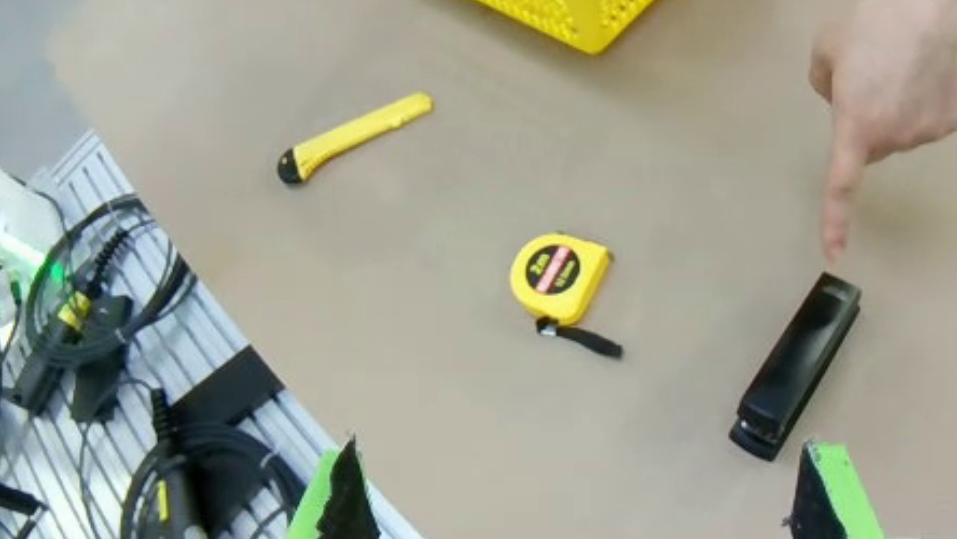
Input: The yellow utility knife and the round yellow tape measure: which one is nearer to the camera?
Output: the round yellow tape measure
Input: Looking at the black desk stapler, how wide is it, in mm? Write numbers in words.
Output: thirty-five millimetres
Input: Roughly how long would you say the black desk stapler is, in mm? Write numbers in words.
Output: one hundred nineteen millimetres
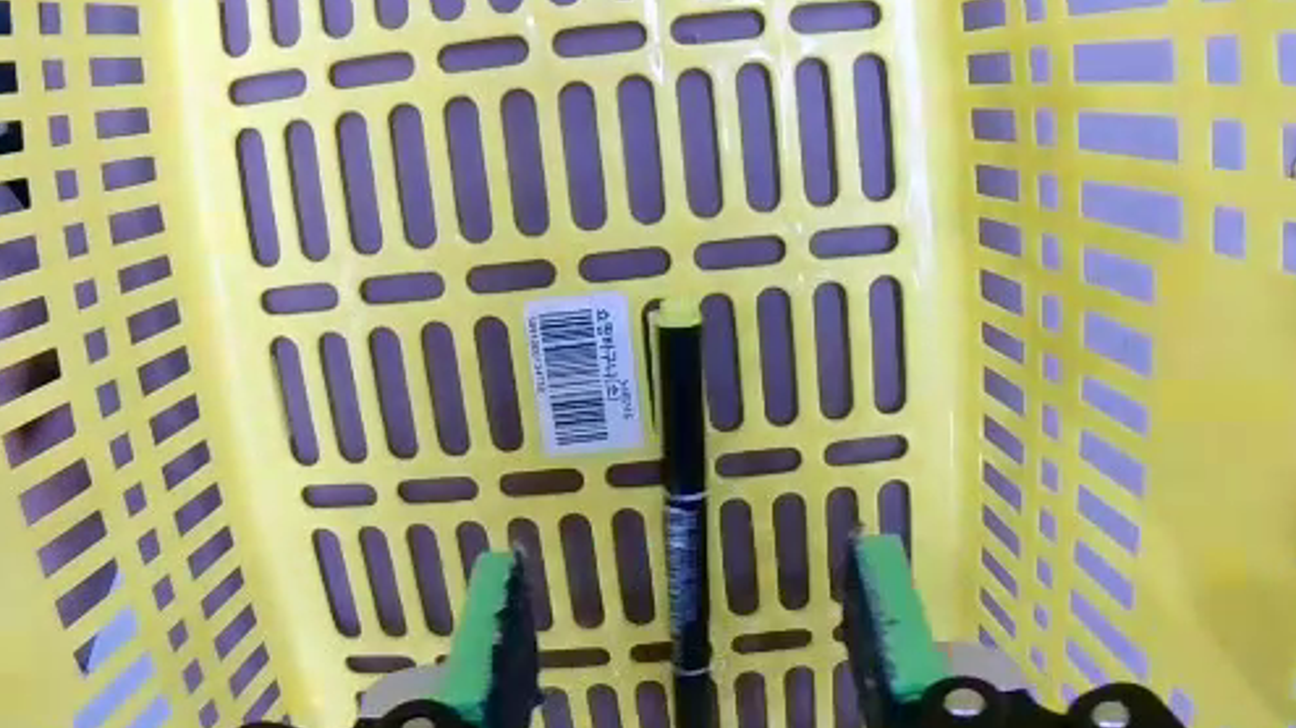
Input: Looking at the white barcode sticker, how wide is it, in mm? Write numbers in words.
Output: twenty-five millimetres
Input: Roughly how long would you say the white barcode sticker is, in mm? Write numbers in words.
Output: thirty-nine millimetres
